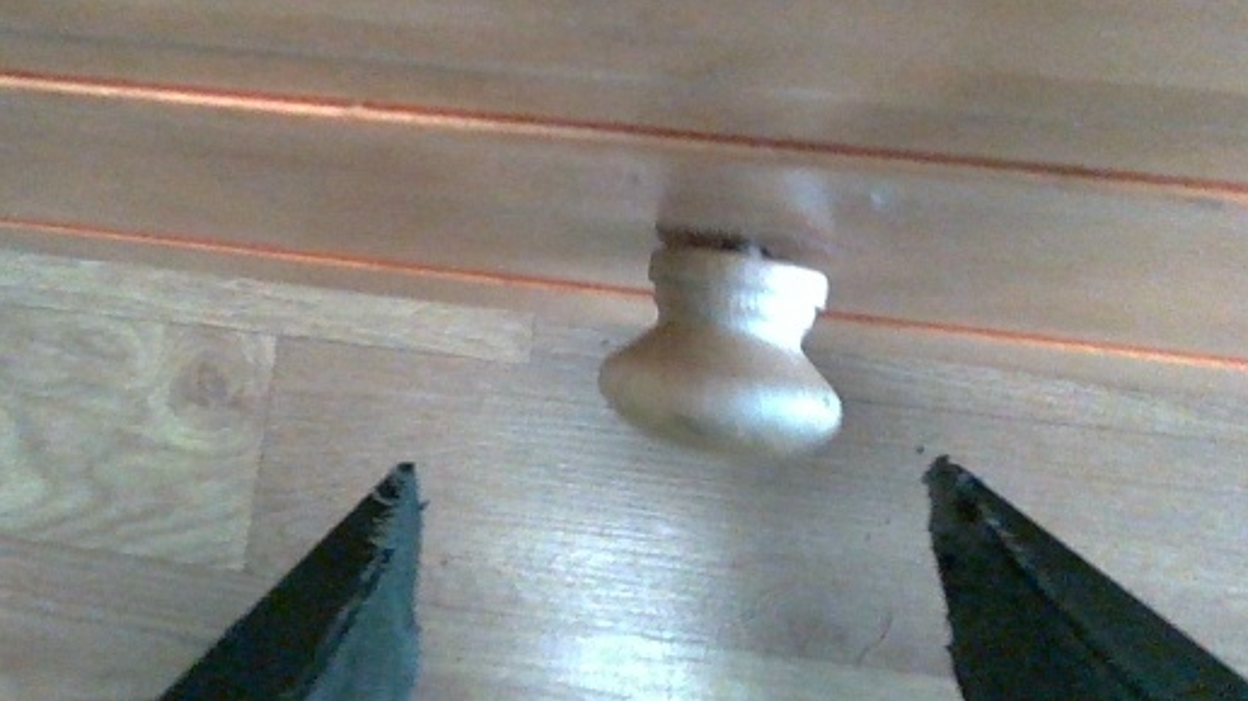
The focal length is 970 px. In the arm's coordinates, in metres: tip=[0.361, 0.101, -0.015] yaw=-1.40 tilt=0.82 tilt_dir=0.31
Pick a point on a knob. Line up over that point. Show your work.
Knob: at (717, 375)
Spot straight below the gripper: (701, 537)
Error right in the picture ≈ 0.007 m
Error up in the picture ≈ 0.009 m
Picture right, in the arm's axes = (cos(yaw), sin(yaw)) = (cos(-1.40), sin(-1.40)) = (0.170, -0.985)
Picture up, in the arm's axes = (-sin(yaw), cos(yaw)) = (0.985, 0.170)
Move = error right × picture right + error up × picture up = 0.007 × (0.170, -0.985) + 0.009 × (0.985, 0.170) = (0.010, -0.005) m
Goal = tip + move = (0.361, 0.101) + (0.010, -0.005) = (0.371, 0.096) m
Distance to move = √(0.010² + (-0.005)²) = 0.011 m
Lined up already (within 0.02 m)? 0.011 < 0.02, so yes
